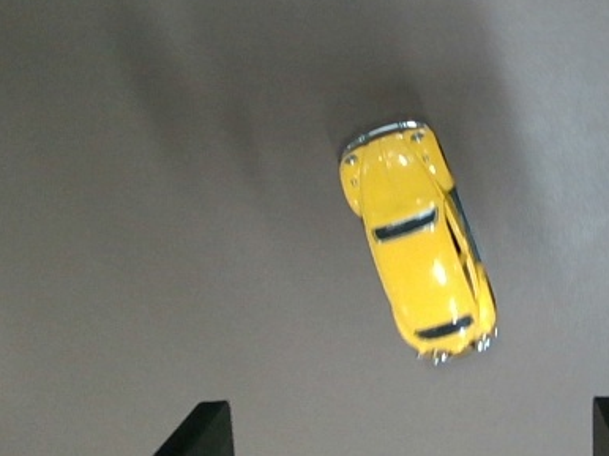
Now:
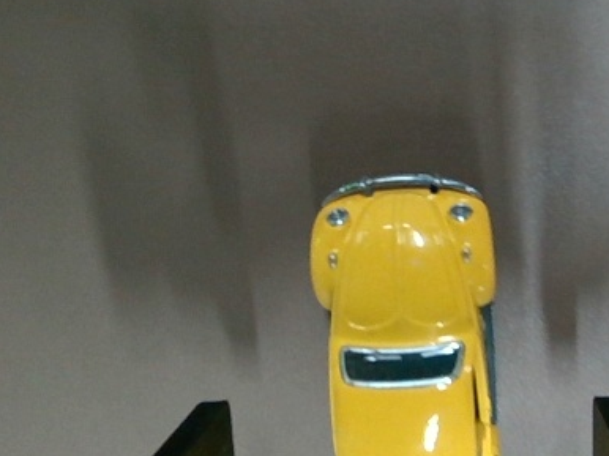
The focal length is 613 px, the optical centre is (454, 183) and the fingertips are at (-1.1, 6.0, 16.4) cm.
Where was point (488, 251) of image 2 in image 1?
[438, 154]
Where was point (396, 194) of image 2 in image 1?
[380, 139]
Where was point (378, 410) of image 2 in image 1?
[400, 252]
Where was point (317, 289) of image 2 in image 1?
[350, 201]
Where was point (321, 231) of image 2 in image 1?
[343, 169]
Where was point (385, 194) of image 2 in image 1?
[374, 141]
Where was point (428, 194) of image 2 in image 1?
[398, 134]
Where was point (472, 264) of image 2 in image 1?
[430, 163]
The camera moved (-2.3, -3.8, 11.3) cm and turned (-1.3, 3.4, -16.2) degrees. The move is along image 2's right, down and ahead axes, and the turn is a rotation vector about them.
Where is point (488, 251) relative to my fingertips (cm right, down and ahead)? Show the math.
Match in image 1: (438, 154)
Lens distortion: small
Without the rotation = (438, 154) rotated by (1.3, -3.4, 16.2) degrees = (413, 132)
Parallax in y = 132 − 251 = -119 px
Pixels from centre = 132 − 183 = -51 px
Depth = (focal length × move down − pixels from centre × move ahead) / parallax = (613 × (-3.8) − (-51) × 11.3) / (-119) = (-2329.4 − (-576.3)) / (-119) = -1753.1 / (-119) = 14.7 cm
Right of the camera = (x − centre x) × depth / focal length = (488 − 454) × 14.7 / 613 = 0.8 cm
Down from the camera = (y − centre y) × depth / focal length = (251 − 183) × 14.7 / 613 = 1.6 cm
From the fingertips = (right, down, depth) − fingertips = (0.8, 1.6, 14.7) − (-1.1, 6.0, 16.4) = (1.9, -4.4, -1.7) cm
Would the fingertips close on that exact spot? no
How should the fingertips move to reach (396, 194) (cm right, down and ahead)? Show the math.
Match in image 1: (380, 139)
Lens distortion: small
Without the rotation = (380, 139) rotated by (1.3, -3.4, 16.2) degrees = (360, 100)
Parallax in y = 100 − 194 = -94 px
Pixels from centre = 100 − 183 = -83 px
Depth = (focal length × move down − pixels from centre × move ahead) / parallax = (613 × (-3.8) − (-83) × 11.3) / (-94) = (-2329.4 − (-937.9)) / (-94) = -1391.5 / (-94) = 14.8 cm
Right of the camera = (x − centre x) × depth / focal length = (396 − 454) × 14.8 / 613 = -1.4 cm
Down from the camera = (y − centre y) × depth / focal length = (194 − 183) × 14.8 / 613 = 0.3 cm
From the fingertips = (right, down, depth) − fingertips = (-1.4, 0.3, 14.8) − (-1.1, 6.0, 16.4) = (-0.3, -5.7, -1.6) cm
Would the fingertips close on that exact spot? no
